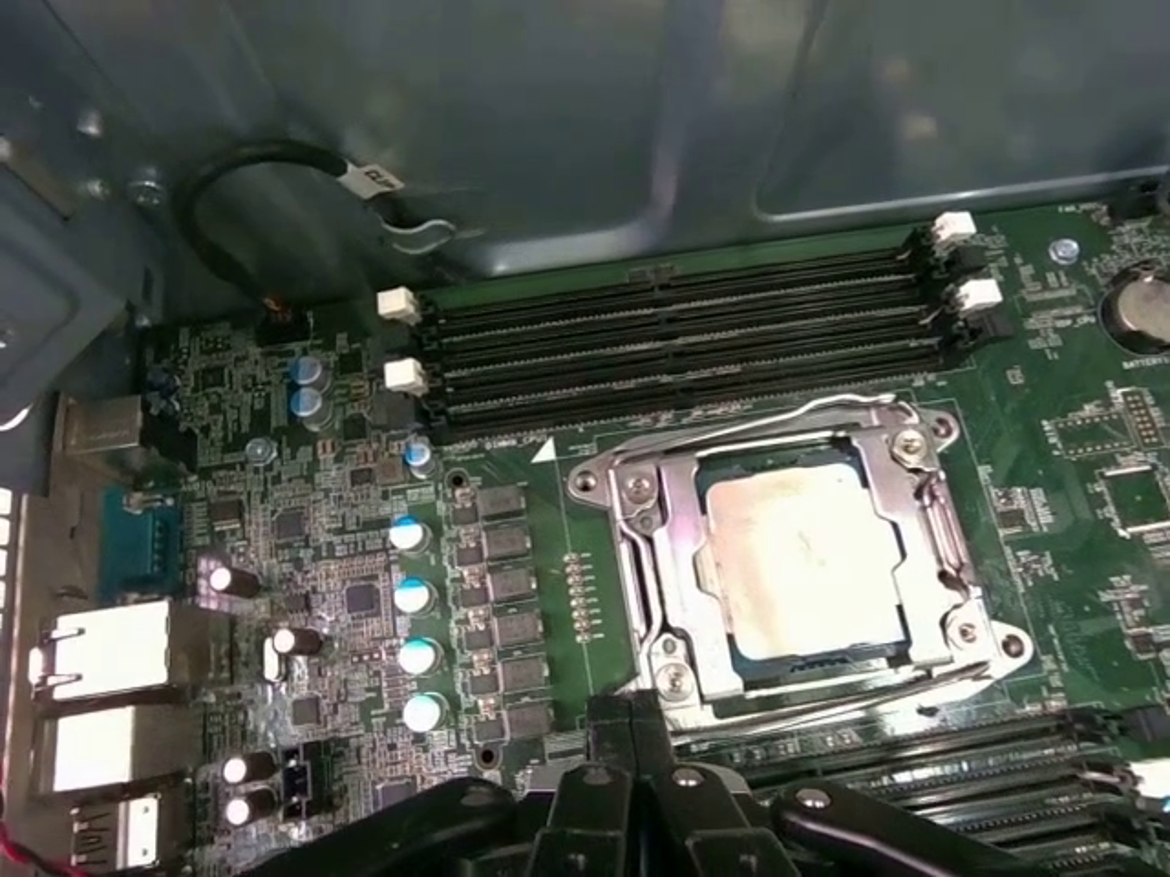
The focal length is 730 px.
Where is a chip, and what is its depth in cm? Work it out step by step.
Location: (521, 675)
Opposite edges: (501, 677), (548, 670)
Span in pixels = √((548 − 501)² + (677 − 670)²) = 48 px
Actual span ≈ 1.1 cm
Distance = focal length × actual span / span in pixels = 730 × 1.1 / 48 = 16.7 cm
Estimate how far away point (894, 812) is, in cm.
10.1
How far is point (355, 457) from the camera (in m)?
0.19
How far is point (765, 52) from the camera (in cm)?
14.6
